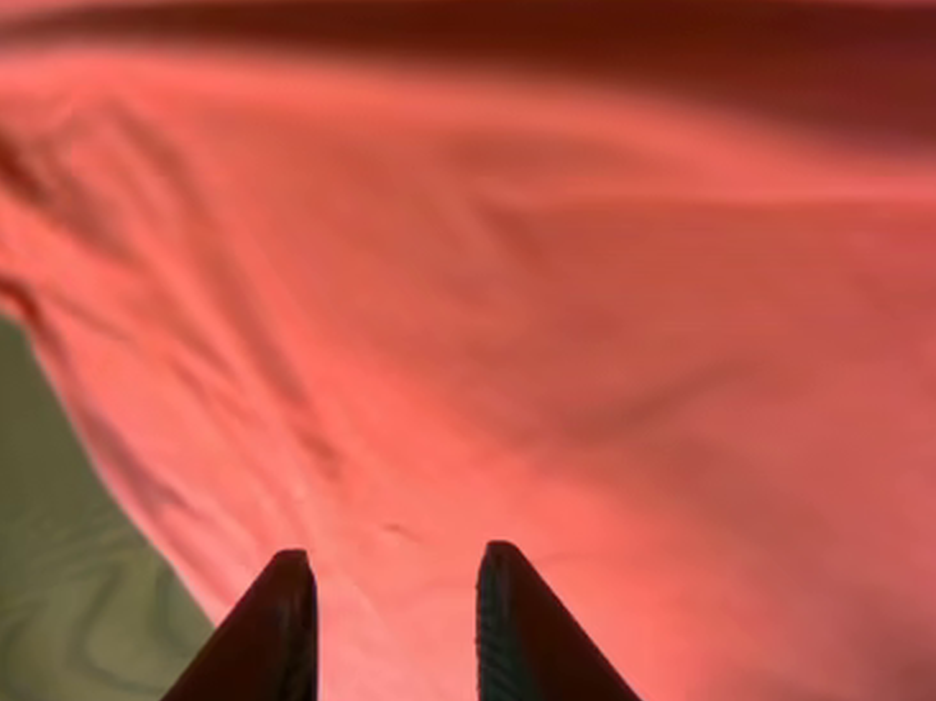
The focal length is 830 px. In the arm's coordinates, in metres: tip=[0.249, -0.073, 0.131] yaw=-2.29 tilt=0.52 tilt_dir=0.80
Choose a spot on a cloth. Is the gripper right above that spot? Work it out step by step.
Cloth: at (607, 234)
Spot straight below the gripper: (676, 248)
Error right in the picture ≈ -0.018 m
Error up in the picture ≈ 0.001 m
Picture right, in the arm's axes = (cos(yaw), sin(yaw)) = (cos(-2.29), sin(-2.29)) = (-0.659, -0.752)
Picture up, in the arm's axes = (-sin(yaw), cos(yaw)) = (0.752, -0.659)
Move = error right · picture right + error up · picture up = -0.018 · (-0.659, -0.752) + 0.001 · (0.752, -0.659) = (0.013, 0.013) m
New position = tip + move = (0.249, -0.073) + (0.013, 0.013) = (0.262, -0.060) m
Distance to move = √(0.013² + 0.013²) = 0.018 m
Lined up (within 0.02 m)? 0.018 < 0.02, so yes
